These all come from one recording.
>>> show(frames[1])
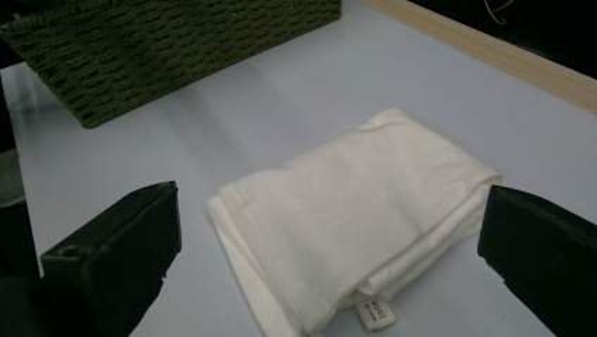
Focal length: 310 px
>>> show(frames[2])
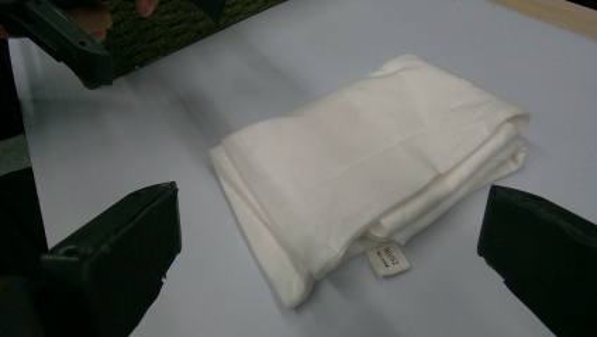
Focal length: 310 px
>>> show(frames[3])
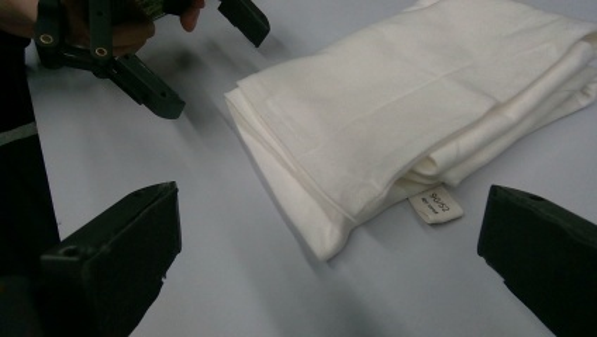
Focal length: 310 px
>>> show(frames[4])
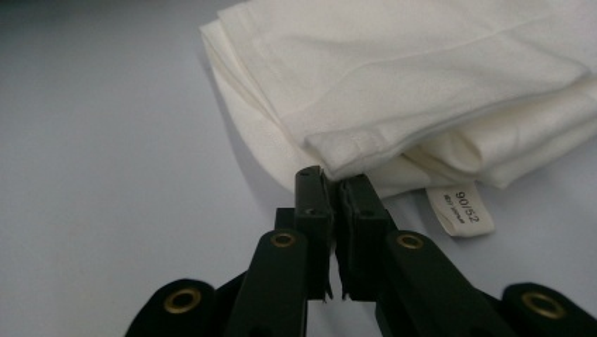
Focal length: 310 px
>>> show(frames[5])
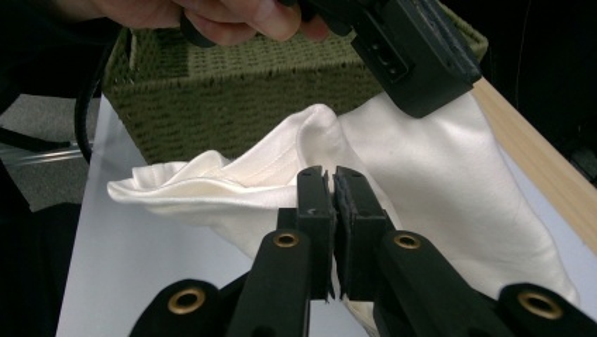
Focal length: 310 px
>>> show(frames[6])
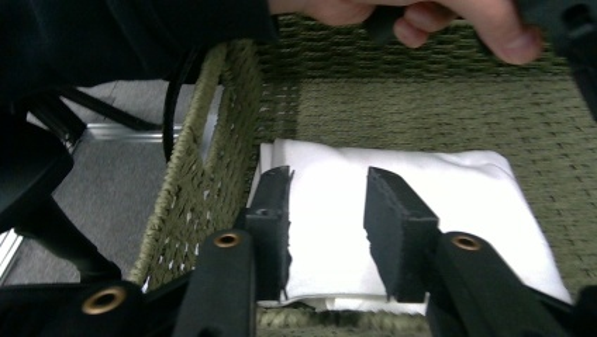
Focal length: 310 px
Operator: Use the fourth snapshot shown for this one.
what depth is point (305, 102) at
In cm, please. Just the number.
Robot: 11.6
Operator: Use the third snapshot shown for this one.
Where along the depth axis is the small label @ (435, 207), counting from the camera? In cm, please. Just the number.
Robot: 16.5
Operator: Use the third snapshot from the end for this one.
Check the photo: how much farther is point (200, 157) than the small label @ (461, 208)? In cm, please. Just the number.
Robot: 2.9
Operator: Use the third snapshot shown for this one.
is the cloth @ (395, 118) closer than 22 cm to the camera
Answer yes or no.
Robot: Yes
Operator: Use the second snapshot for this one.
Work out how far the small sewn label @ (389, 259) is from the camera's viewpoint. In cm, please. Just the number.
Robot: 19.5
